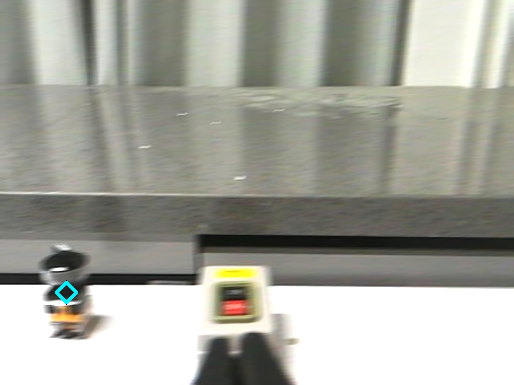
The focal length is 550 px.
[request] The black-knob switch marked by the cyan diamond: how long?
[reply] approximately 7.4 cm
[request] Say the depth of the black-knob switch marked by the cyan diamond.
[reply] approximately 42.5 cm
